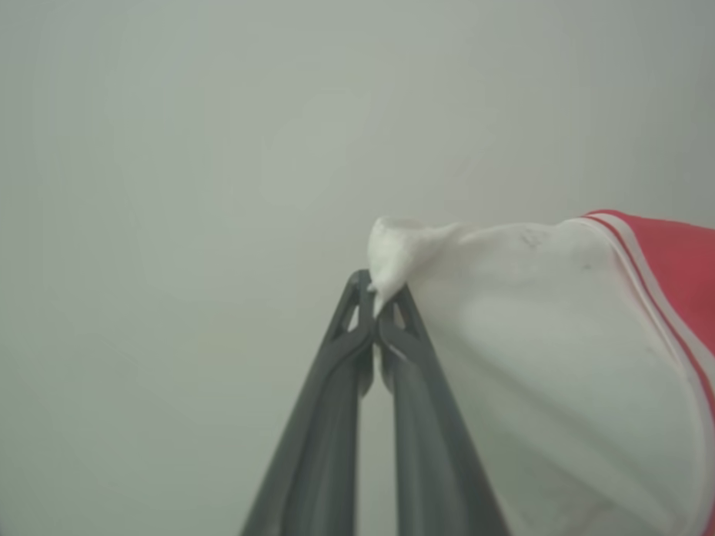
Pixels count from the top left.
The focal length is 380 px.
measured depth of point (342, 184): 18.0 inches
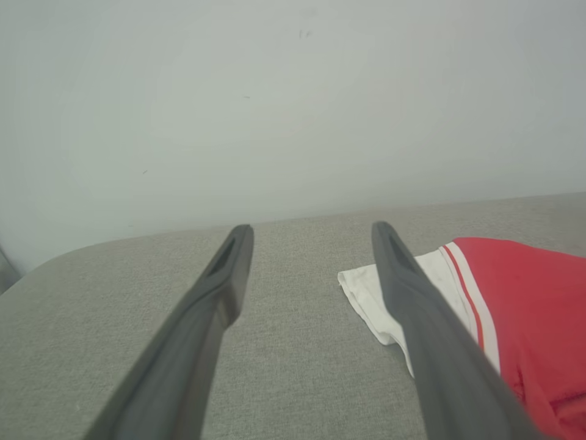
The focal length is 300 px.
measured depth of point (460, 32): 18.7 inches
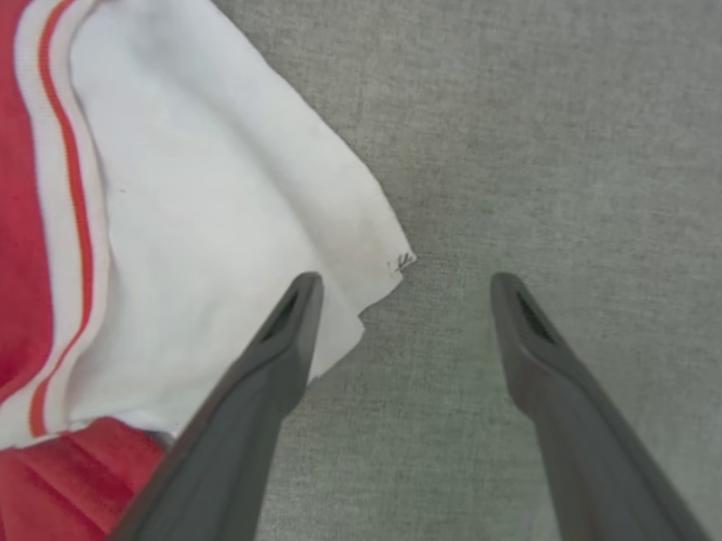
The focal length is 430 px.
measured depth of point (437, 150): 5.3 inches
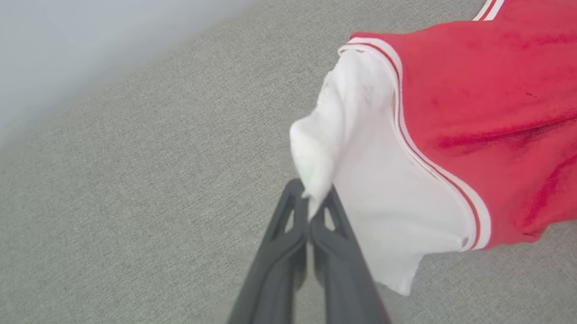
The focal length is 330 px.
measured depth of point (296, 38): 13.6 inches
